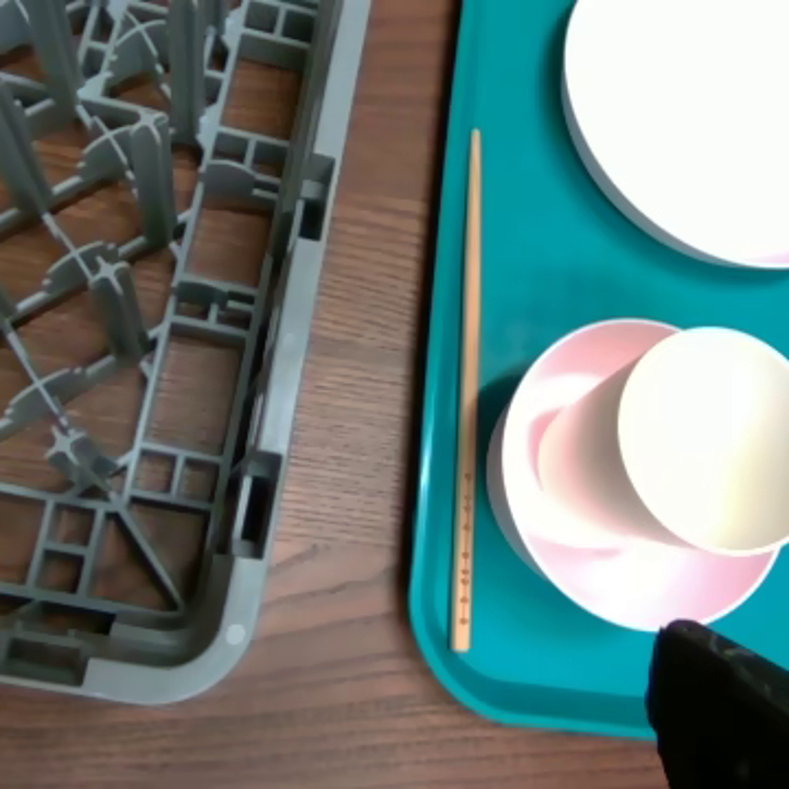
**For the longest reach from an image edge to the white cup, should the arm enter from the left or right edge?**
Left.

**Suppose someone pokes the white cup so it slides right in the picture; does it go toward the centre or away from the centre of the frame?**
Away from the centre.

